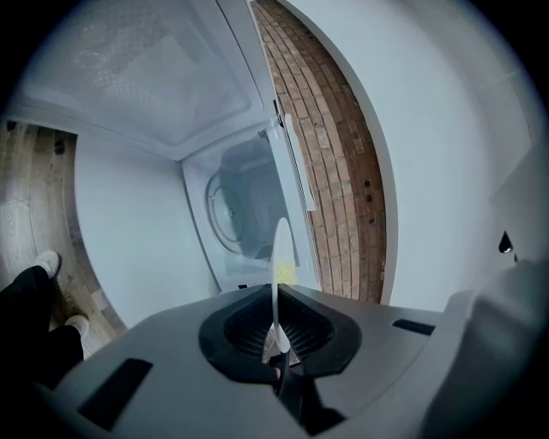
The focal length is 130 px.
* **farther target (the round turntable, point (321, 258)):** Point (321, 258).
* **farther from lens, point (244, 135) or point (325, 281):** Point (325, 281).
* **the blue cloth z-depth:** Not visible.
